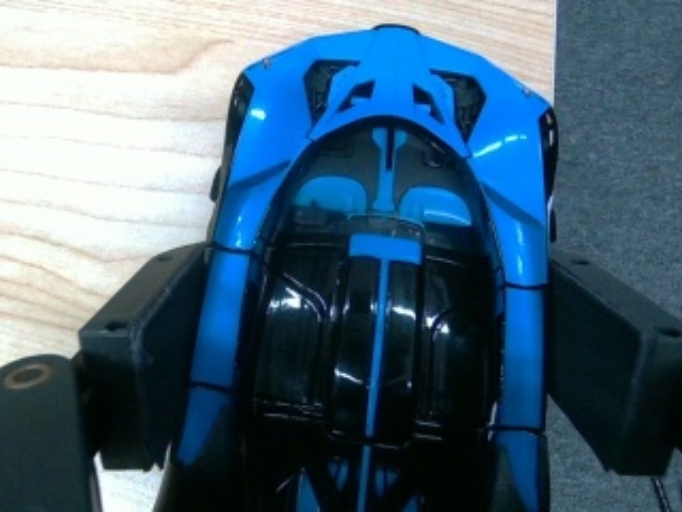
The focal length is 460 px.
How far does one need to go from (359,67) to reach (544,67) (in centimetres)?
6.7

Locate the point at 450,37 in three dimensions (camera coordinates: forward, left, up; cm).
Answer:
(12.9, -3.0, 6.0)

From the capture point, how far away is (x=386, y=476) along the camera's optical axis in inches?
2.93

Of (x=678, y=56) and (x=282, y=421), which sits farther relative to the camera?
(x=678, y=56)

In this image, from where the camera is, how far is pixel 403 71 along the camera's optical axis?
3.38 inches

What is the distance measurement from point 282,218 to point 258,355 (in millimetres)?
24

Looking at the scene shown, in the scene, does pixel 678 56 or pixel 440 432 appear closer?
pixel 440 432

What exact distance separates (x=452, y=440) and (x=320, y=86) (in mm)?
66

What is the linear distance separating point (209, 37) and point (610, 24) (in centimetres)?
99.1

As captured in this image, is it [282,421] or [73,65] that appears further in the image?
[73,65]

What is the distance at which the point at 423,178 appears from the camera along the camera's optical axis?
85 mm

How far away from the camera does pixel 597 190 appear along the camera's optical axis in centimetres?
78.2

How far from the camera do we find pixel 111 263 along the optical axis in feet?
0.35

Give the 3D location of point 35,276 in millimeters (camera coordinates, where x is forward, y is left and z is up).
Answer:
(105, 72, -5)

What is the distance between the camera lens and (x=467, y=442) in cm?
7.6

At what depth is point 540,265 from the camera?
0.266 ft

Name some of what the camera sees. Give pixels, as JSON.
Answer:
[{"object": "blue car", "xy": [378, 265]}]

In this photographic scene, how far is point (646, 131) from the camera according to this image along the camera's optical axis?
81.7 centimetres
